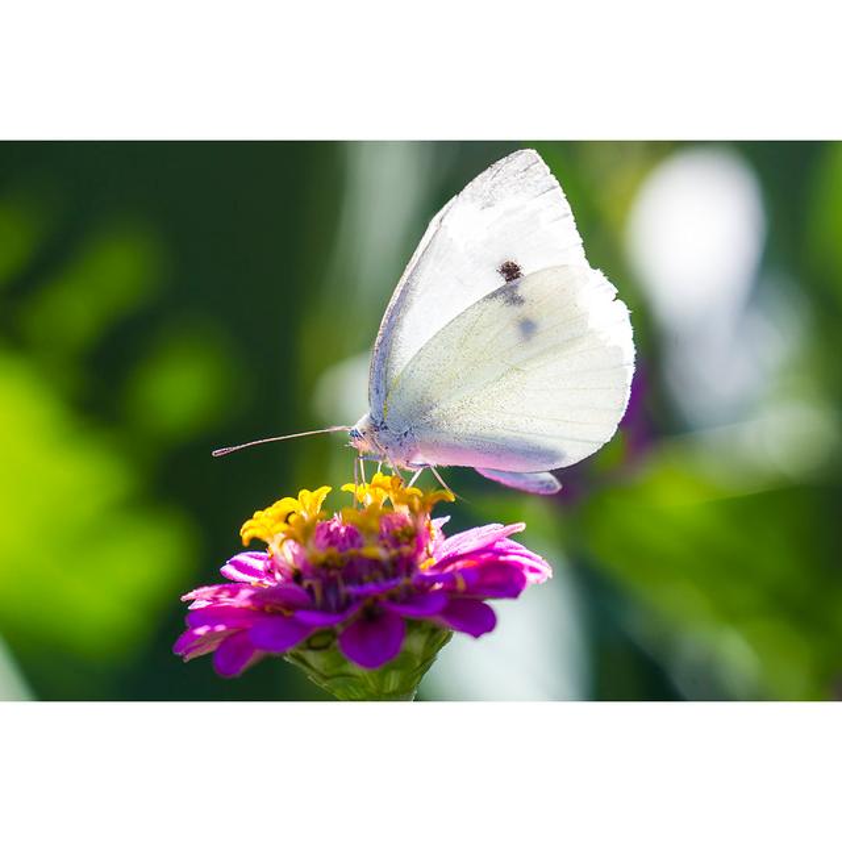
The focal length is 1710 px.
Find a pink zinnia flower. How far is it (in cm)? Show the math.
Pixel: (355, 582)
Edges: (187, 613), (537, 555)
Size in pixels = √((537 − 187)² + (613 − 555)²) = 355 px
Actual size ≈ 3.0 cm
Depth = focal length × actual size / size in pixels = 1710 × 3.0 / 355 = 14.5 cm
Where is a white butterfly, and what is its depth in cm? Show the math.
Pixel: (499, 338)
Edges: (467, 465), (542, 161)
Size in pixels = √((542 − 467)² + (465 − 161)²) = 313 px
Actual size ≈ 3.1 cm
Depth = focal length × actual size / size in pixels = 1710 × 3.1 / 313 = 16.9 cm
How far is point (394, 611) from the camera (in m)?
0.140
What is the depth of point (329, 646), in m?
0.143
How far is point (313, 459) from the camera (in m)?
0.232
